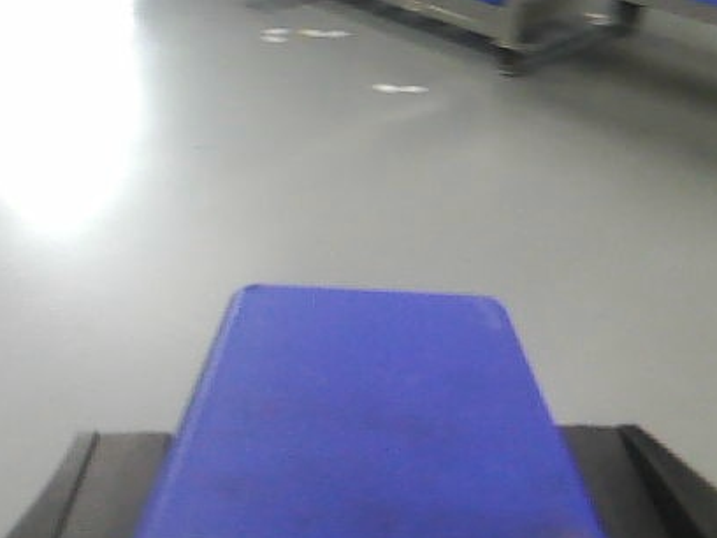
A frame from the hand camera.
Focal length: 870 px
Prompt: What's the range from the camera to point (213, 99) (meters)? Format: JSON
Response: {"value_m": 2.72}

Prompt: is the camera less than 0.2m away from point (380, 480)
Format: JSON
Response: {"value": true}

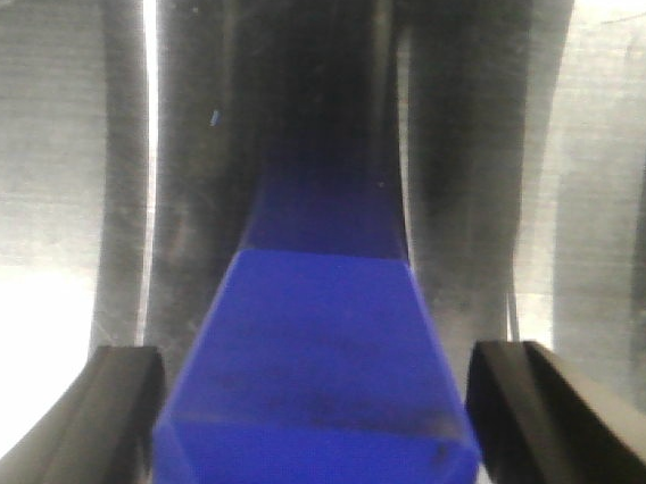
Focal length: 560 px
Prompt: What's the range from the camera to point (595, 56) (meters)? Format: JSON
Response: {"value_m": 0.13}

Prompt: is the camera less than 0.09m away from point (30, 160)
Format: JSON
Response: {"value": false}

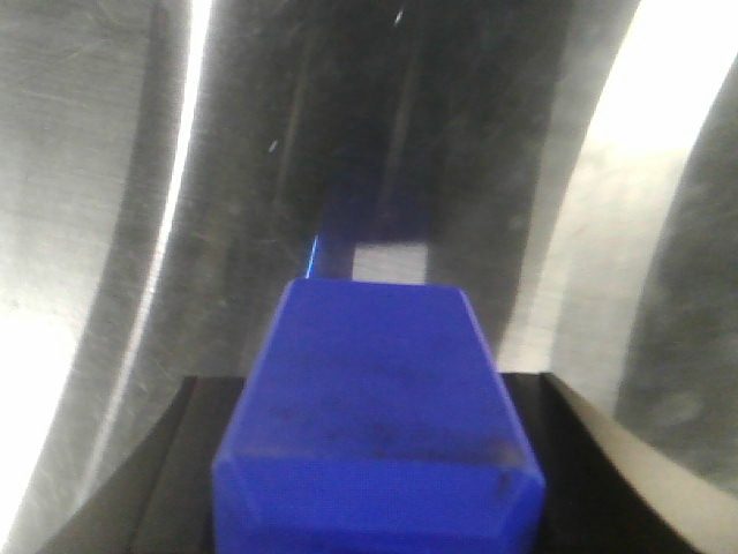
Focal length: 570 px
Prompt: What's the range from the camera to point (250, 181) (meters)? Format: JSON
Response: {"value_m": 0.19}

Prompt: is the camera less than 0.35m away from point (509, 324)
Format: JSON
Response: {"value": true}

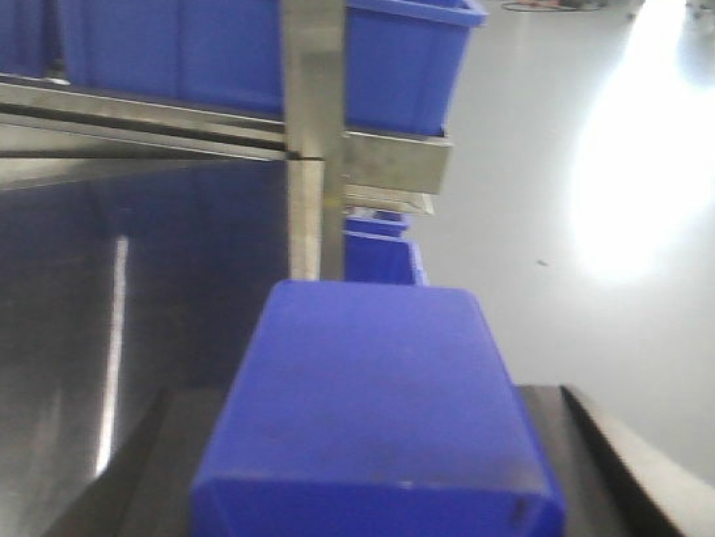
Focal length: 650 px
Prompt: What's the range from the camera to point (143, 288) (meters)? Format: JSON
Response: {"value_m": 0.50}

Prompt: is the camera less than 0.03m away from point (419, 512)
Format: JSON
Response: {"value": false}

